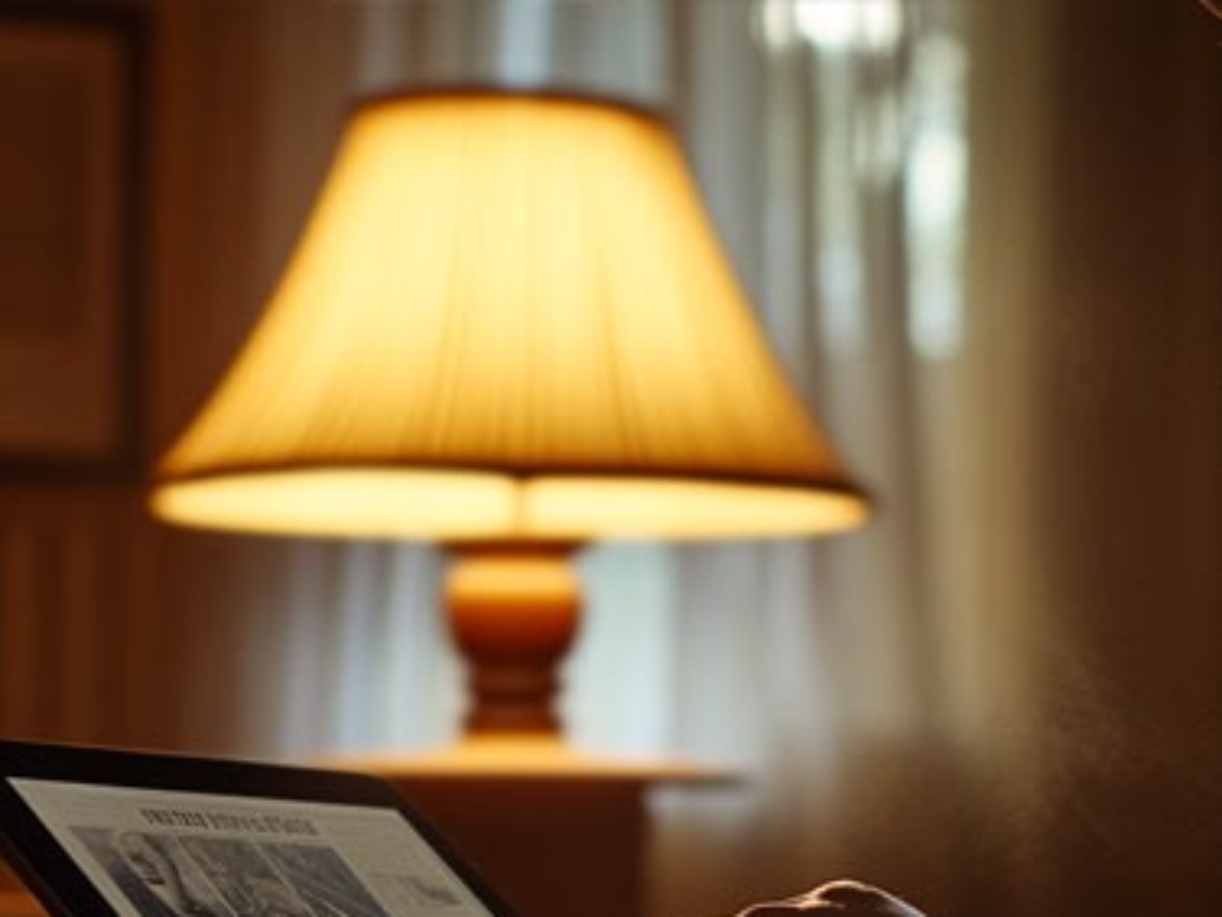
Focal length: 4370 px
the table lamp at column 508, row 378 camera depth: 2.36 metres
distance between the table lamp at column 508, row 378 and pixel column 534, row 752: 0.31 metres
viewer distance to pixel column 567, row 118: 2.47 metres
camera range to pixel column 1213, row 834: 1.54 metres
